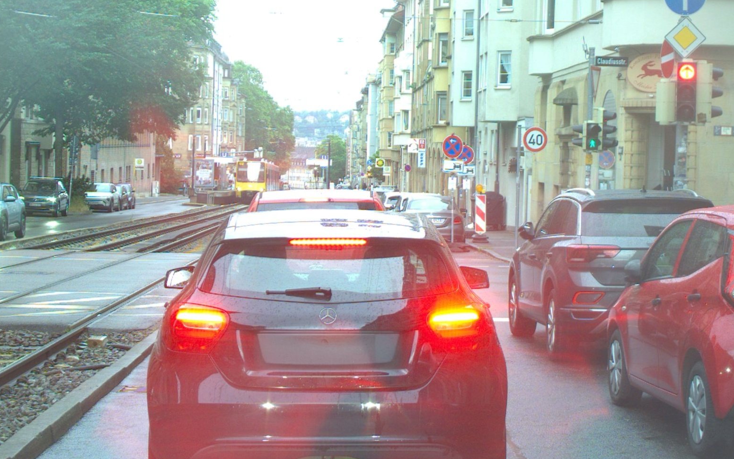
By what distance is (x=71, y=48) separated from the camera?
5469 cm

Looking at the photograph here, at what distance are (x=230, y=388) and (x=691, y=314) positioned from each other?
3424mm

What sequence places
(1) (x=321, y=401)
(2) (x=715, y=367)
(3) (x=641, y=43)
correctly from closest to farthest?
(1) (x=321, y=401)
(2) (x=715, y=367)
(3) (x=641, y=43)

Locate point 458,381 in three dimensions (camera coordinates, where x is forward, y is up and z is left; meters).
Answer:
(7.60, -0.71, -0.43)

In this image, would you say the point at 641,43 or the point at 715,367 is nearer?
the point at 715,367

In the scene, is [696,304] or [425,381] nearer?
[425,381]

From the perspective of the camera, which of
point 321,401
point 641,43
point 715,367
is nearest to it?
point 321,401

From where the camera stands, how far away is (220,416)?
7.56 metres

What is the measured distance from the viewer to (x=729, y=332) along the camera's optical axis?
9.09 meters

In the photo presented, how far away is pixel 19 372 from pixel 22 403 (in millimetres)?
2546

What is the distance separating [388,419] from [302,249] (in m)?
0.90

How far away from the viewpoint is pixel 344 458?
750 cm

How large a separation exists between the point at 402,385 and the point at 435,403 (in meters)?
0.18

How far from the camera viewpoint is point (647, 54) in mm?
35413

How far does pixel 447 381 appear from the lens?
760 centimetres

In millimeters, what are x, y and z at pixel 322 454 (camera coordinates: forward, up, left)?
(7530, -1037, 206)

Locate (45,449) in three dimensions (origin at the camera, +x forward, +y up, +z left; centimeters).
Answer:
(921, -124, 183)

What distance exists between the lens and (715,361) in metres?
9.22

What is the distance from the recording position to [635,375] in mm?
11579

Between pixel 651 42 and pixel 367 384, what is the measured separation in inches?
1100

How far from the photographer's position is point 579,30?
45.3 meters

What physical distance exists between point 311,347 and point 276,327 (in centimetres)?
20
